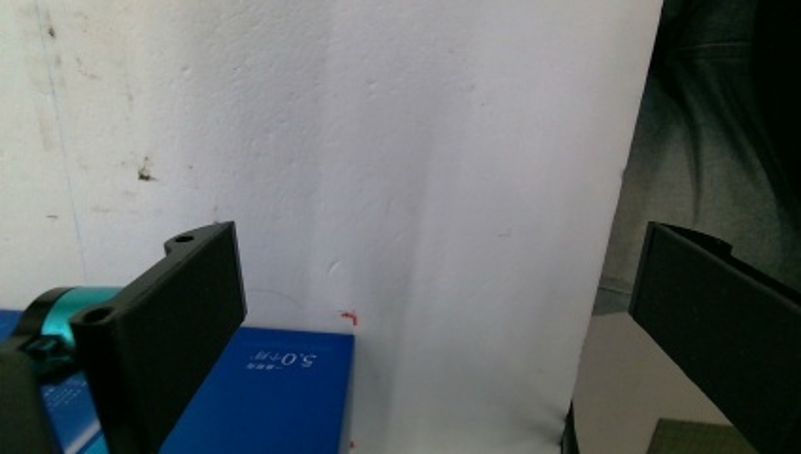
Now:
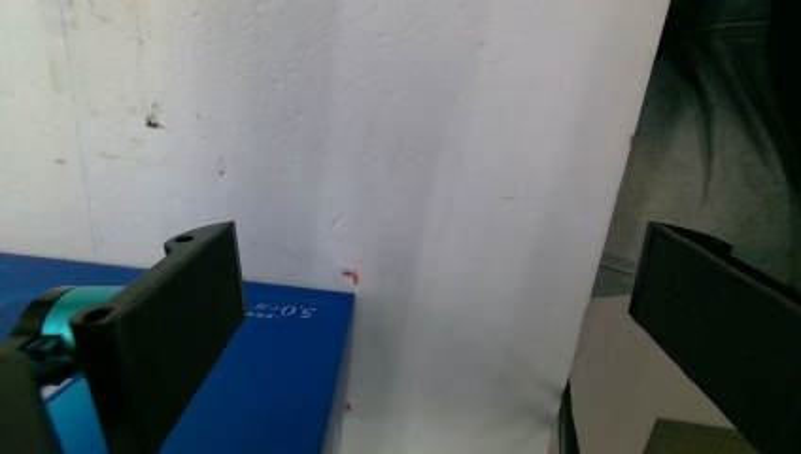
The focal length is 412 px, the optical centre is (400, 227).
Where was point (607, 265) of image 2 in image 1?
[604, 287]
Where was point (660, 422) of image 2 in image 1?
[661, 423]
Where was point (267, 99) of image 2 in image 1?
[259, 148]
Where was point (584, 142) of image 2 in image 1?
[577, 178]
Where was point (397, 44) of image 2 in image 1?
[388, 90]
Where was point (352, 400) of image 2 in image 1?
[355, 438]
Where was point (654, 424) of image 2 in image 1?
[656, 425]
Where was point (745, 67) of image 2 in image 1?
[730, 88]
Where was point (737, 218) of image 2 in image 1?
[729, 237]
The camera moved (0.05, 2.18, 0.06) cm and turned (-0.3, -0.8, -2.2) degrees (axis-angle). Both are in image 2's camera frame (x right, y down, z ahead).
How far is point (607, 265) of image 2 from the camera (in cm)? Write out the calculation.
In image 1: (604, 287)
Lens distortion: small
Without the rotation = (604, 287) rotated by (0.3, 0.8, 2.2) degrees = (609, 293)
Disparity in y = 293 − 265 = 28 px
Pixels from centre = 293 − 227 = 66 px
Depth = (focal length × move down − pixels from centre × move ahead) / disparity = (412 × 2.18 − 66 × 0.06) / 28 = (898.16 − 3.96) / 28 = 894.2 / 28 = 31.9 cm
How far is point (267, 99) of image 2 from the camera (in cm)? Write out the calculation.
In image 1: (259, 148)
Lens distortion: small
Without the rotation = (259, 148) rotated by (0.3, 0.8, 2.2) degrees = (268, 141)
Disparity in y = 141 − 99 = 42 px
Pixels from centre = 141 − 227 = -86 px
Depth = (focal length × move down − pixels from centre × move ahead) / disparity = (412 × 2.18 − (-86) × 0.06) / 42 = (898.16 − (-5.16)) / 42 = 903.32 / 42 = 21.5 cm
